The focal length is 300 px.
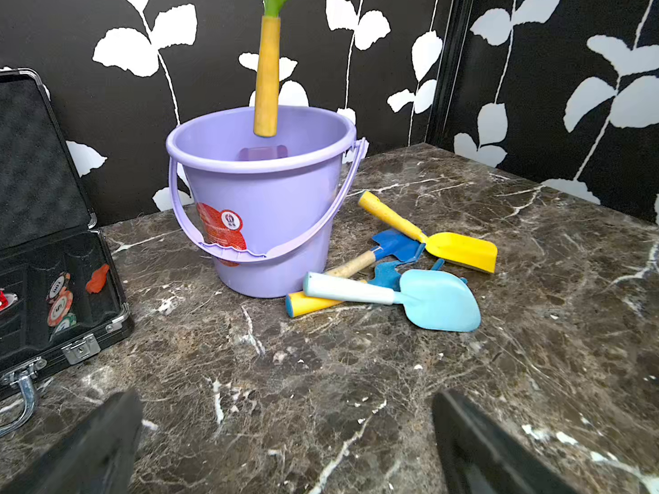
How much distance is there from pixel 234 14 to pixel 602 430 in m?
0.665

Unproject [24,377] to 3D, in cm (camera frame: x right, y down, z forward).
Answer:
(-27.3, 11.1, 23.7)

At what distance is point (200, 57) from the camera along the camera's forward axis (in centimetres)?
48.0

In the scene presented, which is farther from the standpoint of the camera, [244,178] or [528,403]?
[528,403]

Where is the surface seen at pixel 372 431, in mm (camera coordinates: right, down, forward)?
(33, 144, 268)

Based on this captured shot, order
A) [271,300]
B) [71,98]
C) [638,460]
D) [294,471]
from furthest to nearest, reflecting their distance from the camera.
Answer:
1. [71,98]
2. [271,300]
3. [638,460]
4. [294,471]

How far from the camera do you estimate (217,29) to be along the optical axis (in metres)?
0.476

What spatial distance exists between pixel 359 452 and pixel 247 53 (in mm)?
579

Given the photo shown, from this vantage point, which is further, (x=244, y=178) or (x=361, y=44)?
(x=361, y=44)

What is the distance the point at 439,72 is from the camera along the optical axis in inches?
32.17

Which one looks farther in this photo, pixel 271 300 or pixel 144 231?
pixel 144 231

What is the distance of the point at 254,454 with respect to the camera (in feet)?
0.797

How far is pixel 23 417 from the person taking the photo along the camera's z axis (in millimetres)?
233

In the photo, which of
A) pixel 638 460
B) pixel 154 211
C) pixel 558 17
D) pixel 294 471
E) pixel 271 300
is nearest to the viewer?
pixel 294 471

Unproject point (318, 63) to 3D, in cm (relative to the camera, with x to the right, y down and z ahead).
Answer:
(-2.6, -35.4, 61.2)

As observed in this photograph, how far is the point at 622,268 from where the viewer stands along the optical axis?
1.509 ft

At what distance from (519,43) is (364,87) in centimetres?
32.3

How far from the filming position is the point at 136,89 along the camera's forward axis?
446 mm

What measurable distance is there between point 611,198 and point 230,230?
72.7cm

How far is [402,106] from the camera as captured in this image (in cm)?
79.8

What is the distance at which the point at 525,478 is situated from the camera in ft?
0.229

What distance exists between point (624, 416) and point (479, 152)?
654 millimetres

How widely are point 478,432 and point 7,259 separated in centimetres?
52.6
